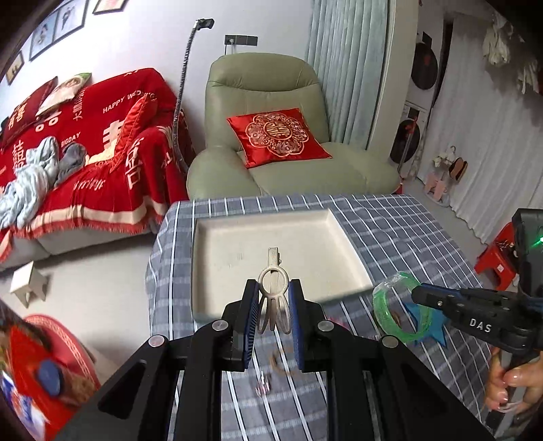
**Estimate the distance from the camera to the spot at (344, 135).**
It's 123.4 cm away.

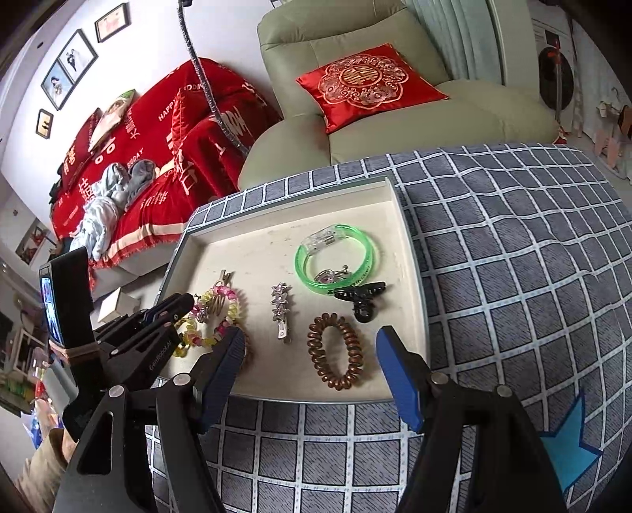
**Estimate the distance from the camera to the spot at (278, 138).**
It's 63.9 cm away.

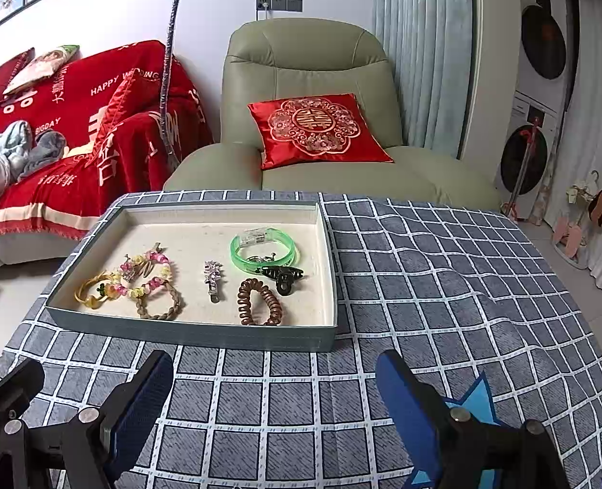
**Estimate the distance from the camera to the spot at (268, 311).**
It's 27.7 cm away.

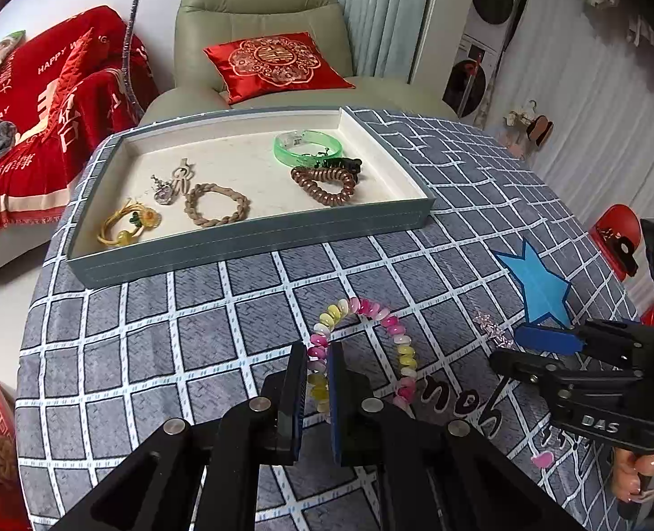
**Estimate the distance from the camera to the spot at (253, 384).**
It's 13.9 cm away.

